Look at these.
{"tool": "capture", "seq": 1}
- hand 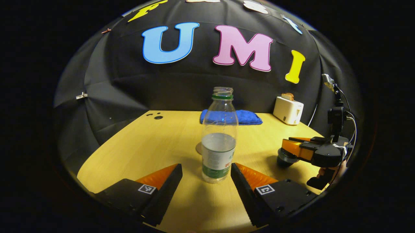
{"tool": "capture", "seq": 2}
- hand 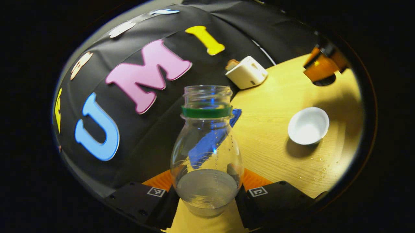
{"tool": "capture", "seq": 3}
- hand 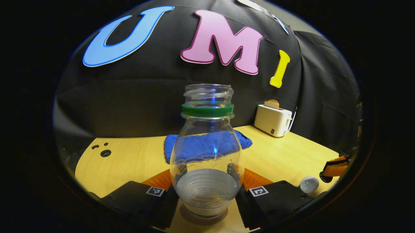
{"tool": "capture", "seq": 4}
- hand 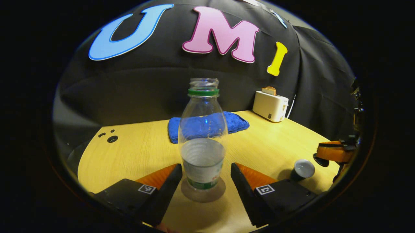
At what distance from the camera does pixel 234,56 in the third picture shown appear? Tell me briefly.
Approximately 0.33 m.
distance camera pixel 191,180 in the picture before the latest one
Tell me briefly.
Pixel 191,180 in the picture before the latest one sits about 0.07 m away.
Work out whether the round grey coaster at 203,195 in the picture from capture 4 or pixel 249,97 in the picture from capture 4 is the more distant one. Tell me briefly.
Pixel 249,97 in the picture from capture 4 is further away.
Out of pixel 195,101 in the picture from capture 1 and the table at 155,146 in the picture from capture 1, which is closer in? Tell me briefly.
The table at 155,146 in the picture from capture 1, it seems.
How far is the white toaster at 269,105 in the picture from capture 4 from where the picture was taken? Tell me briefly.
Somewhere near 0.50 m.
